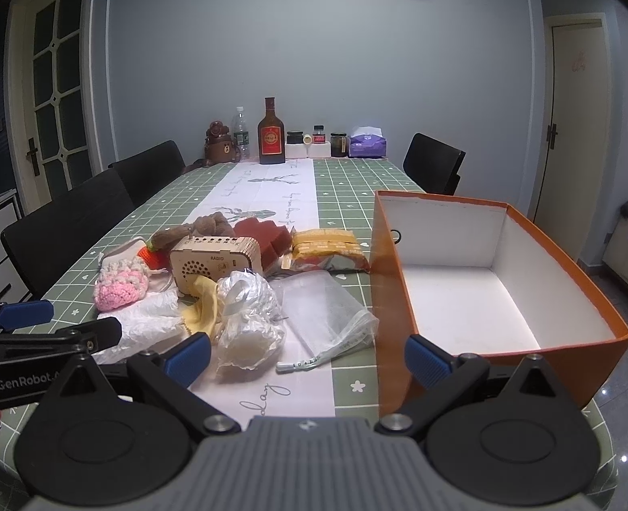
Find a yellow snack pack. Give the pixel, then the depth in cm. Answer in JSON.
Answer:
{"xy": [326, 247], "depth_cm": 41.6}

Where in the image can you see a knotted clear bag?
(249, 315)

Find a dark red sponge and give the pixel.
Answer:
(261,234)

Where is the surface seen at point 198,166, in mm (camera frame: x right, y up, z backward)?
(-443, 348, -1074)

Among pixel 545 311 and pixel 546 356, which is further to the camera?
pixel 545 311

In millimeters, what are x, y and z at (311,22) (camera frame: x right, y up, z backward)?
(-4, 927, -936)

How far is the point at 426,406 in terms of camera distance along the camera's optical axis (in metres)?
0.061

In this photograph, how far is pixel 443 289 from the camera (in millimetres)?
391

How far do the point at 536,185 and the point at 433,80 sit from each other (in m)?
1.920

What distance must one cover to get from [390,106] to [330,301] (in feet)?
3.457

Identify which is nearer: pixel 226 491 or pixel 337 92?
pixel 226 491

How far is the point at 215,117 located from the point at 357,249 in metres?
1.001

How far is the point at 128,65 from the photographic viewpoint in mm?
954

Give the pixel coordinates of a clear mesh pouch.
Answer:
(326, 311)

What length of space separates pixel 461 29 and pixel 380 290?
4.365 feet

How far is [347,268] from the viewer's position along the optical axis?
42.6cm

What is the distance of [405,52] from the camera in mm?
997

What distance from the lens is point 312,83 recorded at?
1065 millimetres

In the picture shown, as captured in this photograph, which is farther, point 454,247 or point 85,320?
point 454,247

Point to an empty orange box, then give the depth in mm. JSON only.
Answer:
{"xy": [495, 299], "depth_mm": 367}

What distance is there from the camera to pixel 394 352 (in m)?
0.210

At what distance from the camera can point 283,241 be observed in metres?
0.408
